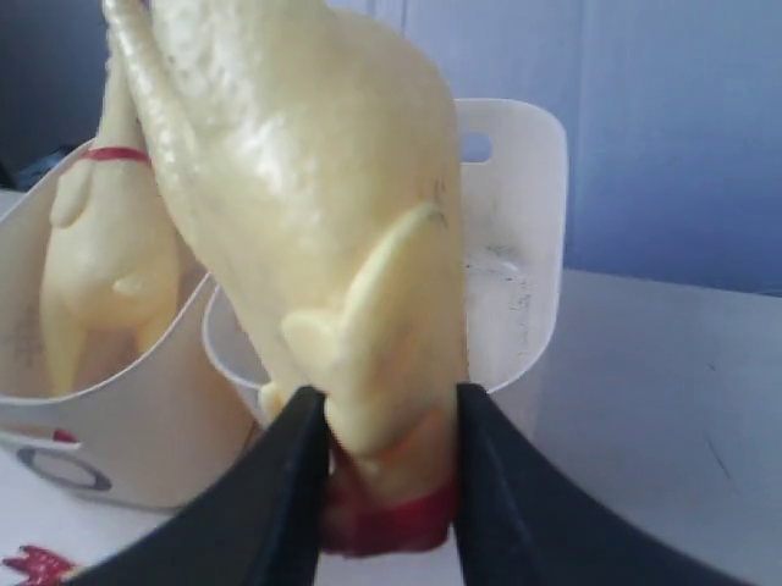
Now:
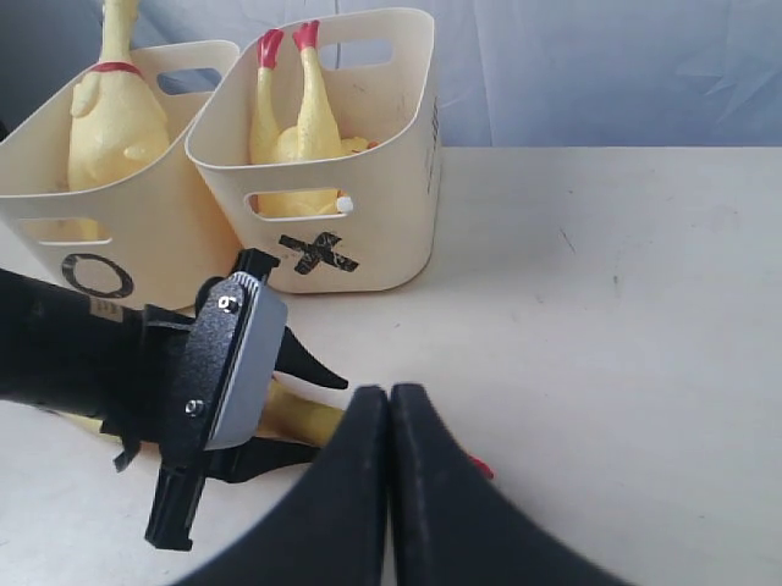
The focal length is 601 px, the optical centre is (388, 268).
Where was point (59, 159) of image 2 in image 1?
[30, 281]
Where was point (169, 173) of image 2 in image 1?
[170, 360]
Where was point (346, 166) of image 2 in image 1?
hidden
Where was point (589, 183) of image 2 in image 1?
[736, 357]
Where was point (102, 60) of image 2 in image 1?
[99, 141]
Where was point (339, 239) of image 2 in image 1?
hidden
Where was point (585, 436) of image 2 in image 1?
out of view
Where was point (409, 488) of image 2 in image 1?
on the gripper
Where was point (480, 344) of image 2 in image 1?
out of view
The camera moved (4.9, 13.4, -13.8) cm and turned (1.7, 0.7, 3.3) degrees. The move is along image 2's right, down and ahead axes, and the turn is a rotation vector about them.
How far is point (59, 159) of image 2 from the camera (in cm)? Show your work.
In image 1: (30, 281)
Lens distortion: small
Corrected for the turn = (30, 281) rotated by (-1.7, -0.7, -3.3) degrees = (21, 320)
Parallax in y = 320 - 159 = 161 px
Pixels from centre = 320 - 268 = 52 px
Depth = (focal length * move down - pixels from centre * move ahead) / parallax = (601 * 13.4 - 52 * (-13.8)) / 161 = (8053.4 - (-717.6)) / 161 = 8771 / 161 = 54.5 cm
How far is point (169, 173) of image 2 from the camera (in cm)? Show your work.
In image 1: (170, 360)
Lens distortion: small
Corrected for the turn = (170, 360) rotated by (-1.7, -0.7, -3.3) degrees = (167, 392)
Parallax in y = 392 - 173 = 219 px
Pixels from centre = 392 - 268 = 124 px
Depth = (focal length * move down - pixels from centre * move ahead) / parallax = (601 * 13.4 - 124 * (-13.8)) / 219 = (8053.4 - (-1711.2)) / 219 = 9764.6 / 219 = 44.6 cm
